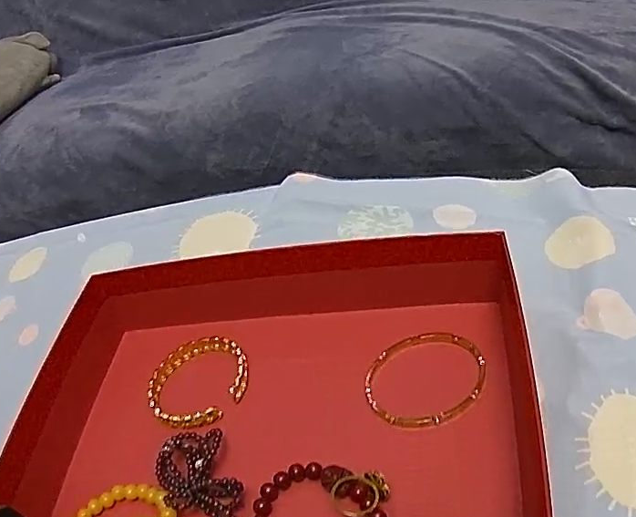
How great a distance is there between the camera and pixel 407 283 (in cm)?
30.5

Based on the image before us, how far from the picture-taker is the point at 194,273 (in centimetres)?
31.8

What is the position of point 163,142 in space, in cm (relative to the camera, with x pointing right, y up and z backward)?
(-24.2, 19.3, -87.1)

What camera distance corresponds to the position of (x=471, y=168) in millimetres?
822

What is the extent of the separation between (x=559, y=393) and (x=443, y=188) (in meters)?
0.20

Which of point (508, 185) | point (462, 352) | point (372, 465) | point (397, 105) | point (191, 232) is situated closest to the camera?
point (372, 465)

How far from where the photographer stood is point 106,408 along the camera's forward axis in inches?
11.90

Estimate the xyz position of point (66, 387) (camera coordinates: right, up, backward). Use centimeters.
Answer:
(-14.0, -6.5, -28.6)

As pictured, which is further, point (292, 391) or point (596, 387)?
point (292, 391)

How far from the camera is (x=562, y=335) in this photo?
27.3 cm

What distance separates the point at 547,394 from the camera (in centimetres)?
24.5

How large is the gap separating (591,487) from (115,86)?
106.5cm

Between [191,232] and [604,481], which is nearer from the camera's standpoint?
[604,481]

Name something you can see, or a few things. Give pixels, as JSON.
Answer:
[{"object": "gold ring", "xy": [362, 494]}]

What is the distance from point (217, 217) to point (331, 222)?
0.10 m

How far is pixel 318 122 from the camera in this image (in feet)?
2.72

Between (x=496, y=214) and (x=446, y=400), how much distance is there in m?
0.16

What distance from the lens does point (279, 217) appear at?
1.376 feet
